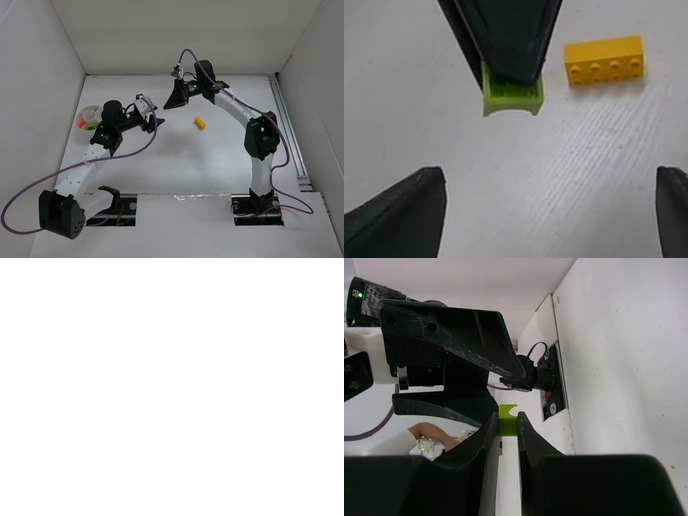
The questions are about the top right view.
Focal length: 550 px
the yellow brick near (605, 61) real-world length (centimeters): 6.2
required jaw opening for the yellow brick near (605, 61) (centimeters): 3.6
closer one (the yellow brick near (605, 61), the lime brick near (512, 92)): lime brick
